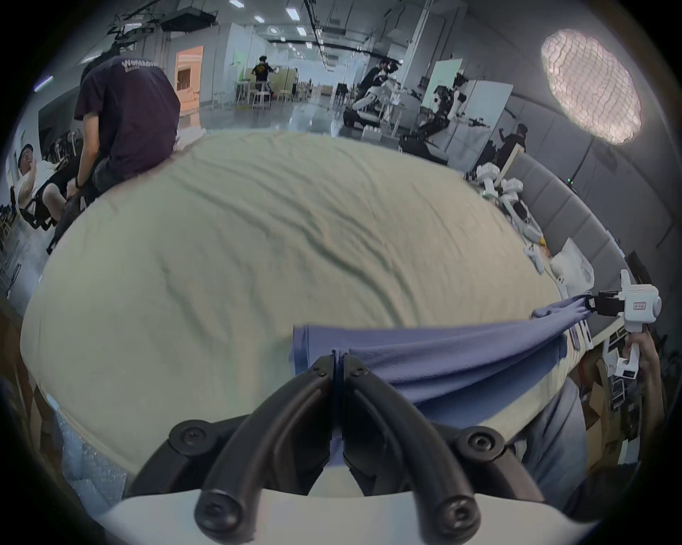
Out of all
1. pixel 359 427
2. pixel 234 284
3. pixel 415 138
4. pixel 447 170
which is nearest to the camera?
pixel 359 427

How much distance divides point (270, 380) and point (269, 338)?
48mm

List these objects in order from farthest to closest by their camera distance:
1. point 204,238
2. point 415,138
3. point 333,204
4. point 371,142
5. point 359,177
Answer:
point 371,142 > point 415,138 > point 359,177 > point 333,204 > point 204,238

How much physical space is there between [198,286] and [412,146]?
9.217 feet

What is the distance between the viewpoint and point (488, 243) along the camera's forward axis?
0.490 m

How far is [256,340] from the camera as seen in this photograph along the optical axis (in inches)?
7.98

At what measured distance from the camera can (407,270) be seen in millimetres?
327

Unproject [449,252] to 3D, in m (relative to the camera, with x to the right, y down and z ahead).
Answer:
(0.235, -0.044, 0.396)

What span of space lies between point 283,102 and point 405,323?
260.82 inches

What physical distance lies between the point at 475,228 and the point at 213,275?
2.192ft

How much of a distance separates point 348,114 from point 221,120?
8.186 feet

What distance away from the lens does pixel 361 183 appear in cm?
49.6

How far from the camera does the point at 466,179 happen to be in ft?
3.008

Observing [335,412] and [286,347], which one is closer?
[335,412]

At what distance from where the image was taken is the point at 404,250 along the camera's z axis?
1.178ft

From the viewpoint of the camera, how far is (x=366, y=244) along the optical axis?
34.3cm

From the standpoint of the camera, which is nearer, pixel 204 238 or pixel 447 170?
pixel 204 238

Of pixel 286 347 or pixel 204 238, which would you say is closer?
pixel 286 347

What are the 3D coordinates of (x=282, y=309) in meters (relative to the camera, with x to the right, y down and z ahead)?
(-0.071, 0.044, 0.234)

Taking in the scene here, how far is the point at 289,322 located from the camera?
22.7 cm

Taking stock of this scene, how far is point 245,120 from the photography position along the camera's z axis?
9.209 ft

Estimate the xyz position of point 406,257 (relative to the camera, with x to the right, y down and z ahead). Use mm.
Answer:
(115, -28, 347)

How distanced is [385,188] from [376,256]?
0.925 ft
